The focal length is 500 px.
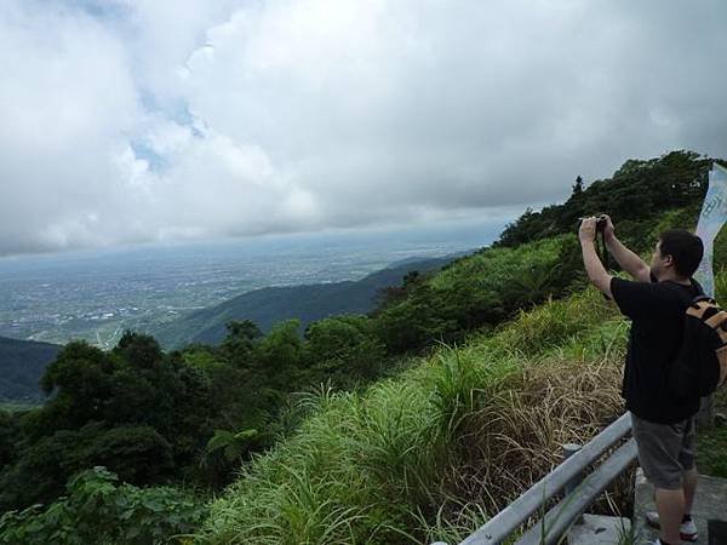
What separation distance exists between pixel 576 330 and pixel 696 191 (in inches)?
725

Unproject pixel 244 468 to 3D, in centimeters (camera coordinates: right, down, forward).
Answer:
(-131, 214, 547)

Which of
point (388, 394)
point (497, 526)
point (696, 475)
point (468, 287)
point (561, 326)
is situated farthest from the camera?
point (468, 287)

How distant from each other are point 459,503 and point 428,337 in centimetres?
717

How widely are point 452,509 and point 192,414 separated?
392 inches

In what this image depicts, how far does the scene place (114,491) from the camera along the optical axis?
130 inches

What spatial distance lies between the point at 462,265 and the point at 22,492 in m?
14.9

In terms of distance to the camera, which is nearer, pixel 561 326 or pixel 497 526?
pixel 497 526

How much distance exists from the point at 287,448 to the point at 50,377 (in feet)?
26.6

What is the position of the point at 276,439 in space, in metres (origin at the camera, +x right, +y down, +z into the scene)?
(-1.11, 2.13, 6.38)

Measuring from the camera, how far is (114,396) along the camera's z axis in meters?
10.6

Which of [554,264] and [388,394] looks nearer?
[388,394]

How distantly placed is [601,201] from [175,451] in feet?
60.2

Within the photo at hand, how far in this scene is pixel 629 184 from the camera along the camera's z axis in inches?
838

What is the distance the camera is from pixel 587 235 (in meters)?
2.22

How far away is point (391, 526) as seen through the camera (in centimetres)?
271

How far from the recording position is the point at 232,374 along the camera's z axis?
450 inches

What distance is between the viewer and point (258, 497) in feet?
11.5

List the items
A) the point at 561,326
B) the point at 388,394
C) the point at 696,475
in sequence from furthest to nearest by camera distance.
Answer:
the point at 561,326 → the point at 388,394 → the point at 696,475

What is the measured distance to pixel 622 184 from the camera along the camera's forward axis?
2208 cm

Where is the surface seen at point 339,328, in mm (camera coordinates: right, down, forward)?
(-580, 1384, 12266)

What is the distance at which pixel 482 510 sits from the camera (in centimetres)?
265

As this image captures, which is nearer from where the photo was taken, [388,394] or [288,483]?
[288,483]
